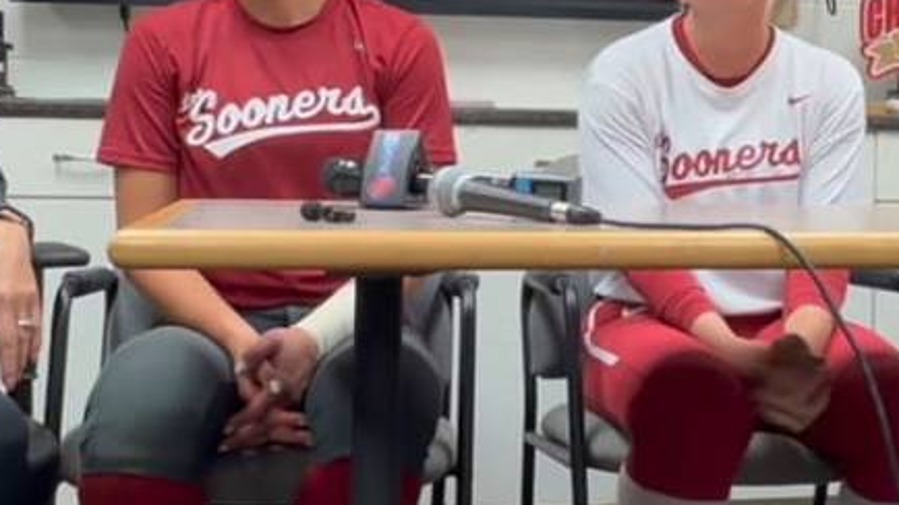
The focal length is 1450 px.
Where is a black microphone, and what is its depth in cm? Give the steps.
Position in the image: (500, 201)
Opposite edges: (427, 185), (597, 220)
Span in the image = sqrt((597 - 427)**2 + (220 - 185)**2) = 174 px
Physical span ~ 16.5 cm
Depth = focal length * physical span / span in the image = 1450 * 16.5 / 174 = 137.5 cm
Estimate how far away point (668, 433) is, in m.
1.725
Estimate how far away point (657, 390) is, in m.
1.706
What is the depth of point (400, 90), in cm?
186.8
